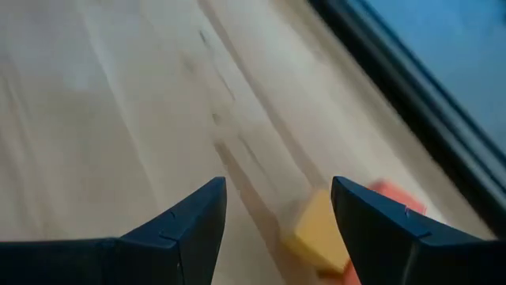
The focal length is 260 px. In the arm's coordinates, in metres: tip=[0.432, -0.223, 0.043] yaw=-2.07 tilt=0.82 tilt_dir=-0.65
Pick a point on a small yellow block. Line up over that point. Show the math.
Small yellow block: pixel (313, 240)
Where the gripper would land: (262, 210)
Gap right in the image ≈ 0.021 m
Gap up in the image ≈ -0.019 m
Image right, in the arm's axes = (cos(yaw), sin(yaw)) = (cos(-2.07), sin(-2.07)) = (-0.479, -0.878)
Image up, in the arm's axes = (-sin(yaw), cos(yaw)) = (0.878, -0.479)
Move = gap right * image right + gap up * image up = 0.021 * (-0.479, -0.878) + (-0.019) * (0.878, -0.479) = (-0.027, -0.009) m
Goal = tip + move = (0.432, -0.223) + (-0.027, -0.009) = (0.405, -0.232) m
Distance to move = sqrt((-0.027)^2 + (-0.009)^2) = 0.028 m
Lined up to begin with (within 0.02 m)? 0.028 >= 0.02, so no
